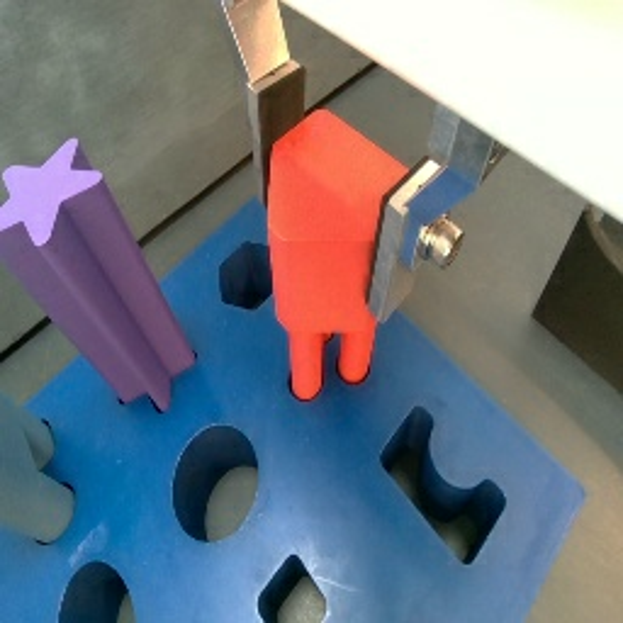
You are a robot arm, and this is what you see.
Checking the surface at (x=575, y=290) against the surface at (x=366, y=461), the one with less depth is the surface at (x=366, y=461).
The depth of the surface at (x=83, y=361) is 23 cm.
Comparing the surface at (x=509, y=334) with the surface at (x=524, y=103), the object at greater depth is the surface at (x=509, y=334).
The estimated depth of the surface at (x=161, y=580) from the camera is 17 cm.
